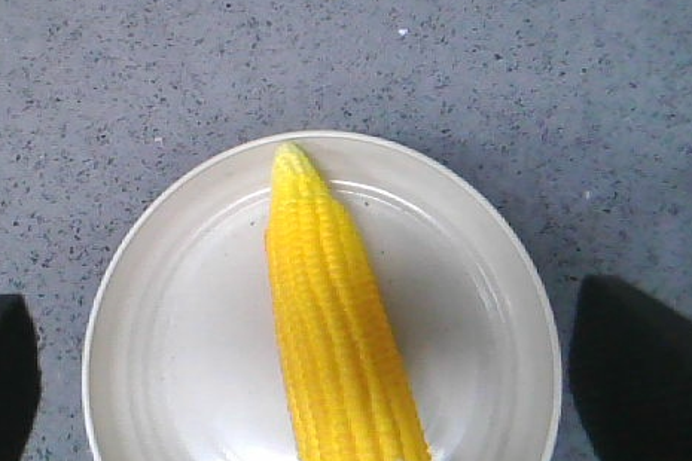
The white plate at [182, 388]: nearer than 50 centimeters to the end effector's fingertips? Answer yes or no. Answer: yes
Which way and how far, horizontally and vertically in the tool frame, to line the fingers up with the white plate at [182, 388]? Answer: 5.0 centimeters to the left / 14.4 centimeters down
